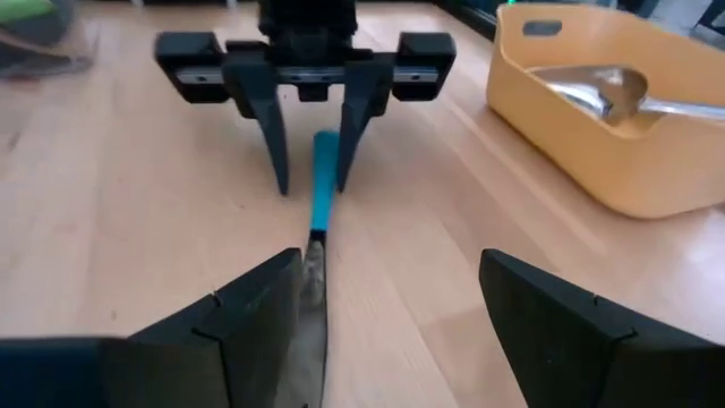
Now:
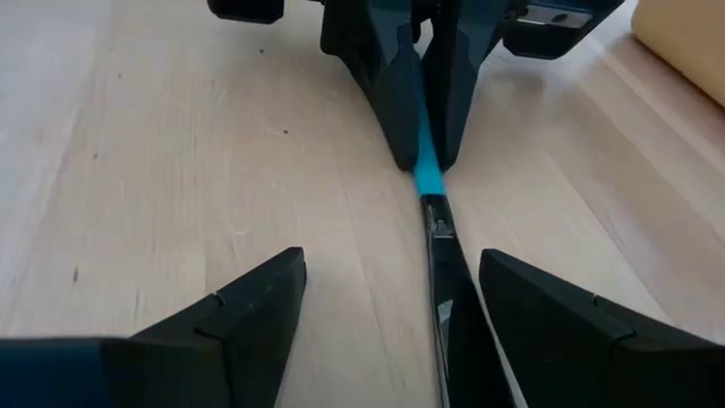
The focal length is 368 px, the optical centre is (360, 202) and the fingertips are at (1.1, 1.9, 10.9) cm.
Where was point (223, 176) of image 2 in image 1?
[203, 242]
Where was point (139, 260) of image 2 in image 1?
[154, 301]
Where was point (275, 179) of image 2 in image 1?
[239, 242]
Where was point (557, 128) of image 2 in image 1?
[434, 182]
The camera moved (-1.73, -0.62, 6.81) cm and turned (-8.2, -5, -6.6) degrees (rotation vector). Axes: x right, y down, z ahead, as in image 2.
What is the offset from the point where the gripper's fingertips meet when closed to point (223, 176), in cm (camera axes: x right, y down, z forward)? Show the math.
Match in image 1: (203, 242)
Lens distortion: small
Without the rotation = (203, 242) rotated by (8.2, 5, 6.6) degrees = (239, 173)
Parallax in x = 239 - 223 = 16 px
Pixels from centre = 239 - 360 = -121 px
Depth = (focal length * move right - pixels from centre * move ahead) / parallax = (368 * (-1.73) - (-121) * 6.81) / 16 = (-636.64 - (-824.01)) / 16 = 187.37 / 16 = 11.7 cm
Right of the camera = (x - centre x) * depth / focal length = (223 - 360) * 11.7 / 368 = -4.4 cm
Down from the camera = (y - centre y) * depth / focal length = (176 - 202) * 11.7 / 368 = -0.8 cm
From the fingertips = (right, down, depth) - fingertips = (-4.4, -0.8, 11.7) - (1.1, 1.9, 10.9) = (-5.5, -2.7, 0.8) cm
Is that point where the fingertips would close? no
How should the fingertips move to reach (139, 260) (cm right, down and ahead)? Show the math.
Match in image 1: (154, 301)
Lens distortion: small
Without the rotation = (154, 301) rotated by (8.2, 5, 6.6) degrees = (192, 223)
Parallax in x = 192 - 139 = 53 px
Pixels from centre = 192 - 360 = -168 px
Depth = (focal length * move right - pixels from centre * move ahead) / parallax = (368 * (-1.73) - (-168) * 6.81) / 53 = (-636.64 - (-1144.08)) / 53 = 507.44 / 53 = 9.6 cm
Right of the camera = (x - centre x) * depth / focal length = (139 - 360) * 9.6 / 368 = -5.8 cm
Down from the camera = (y - centre y) * depth / focal length = (260 - 202) * 9.6 / 368 = 1.5 cm
From the fingertips = (right, down, depth) - fingertips = (-5.8, 1.5, 9.6) - (1.1, 1.9, 10.9) = (-6.9, -0.4, -1.3) cm
Is that point where the fingertips would close? no
